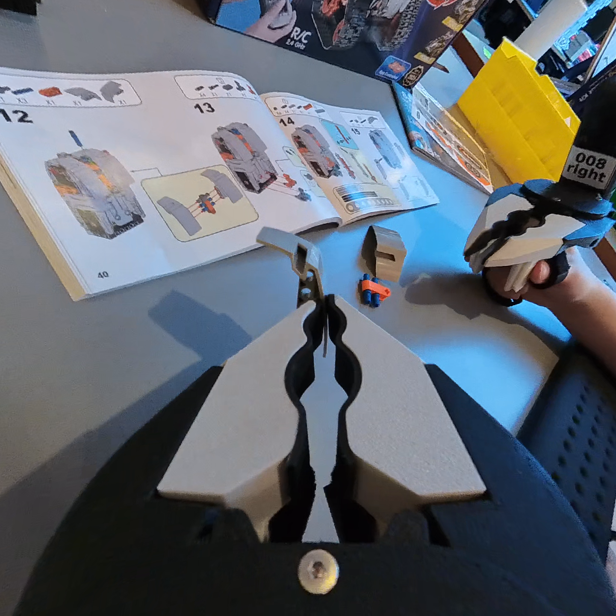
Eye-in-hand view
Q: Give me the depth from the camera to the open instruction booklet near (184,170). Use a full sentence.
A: Looking through the camera, the open instruction booklet near (184,170) is about 20.9 cm away.
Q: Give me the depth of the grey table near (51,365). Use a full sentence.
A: Looking through the camera, the grey table near (51,365) is about 13.6 cm away.
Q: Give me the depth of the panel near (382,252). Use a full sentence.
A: Looking through the camera, the panel near (382,252) is about 26.7 cm away.
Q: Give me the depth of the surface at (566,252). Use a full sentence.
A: Looking through the camera, the surface at (566,252) is about 32.4 cm away.
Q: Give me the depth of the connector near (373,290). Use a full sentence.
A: Looking through the camera, the connector near (373,290) is about 24.6 cm away.
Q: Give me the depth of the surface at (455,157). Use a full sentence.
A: Looking through the camera, the surface at (455,157) is about 48.3 cm away.
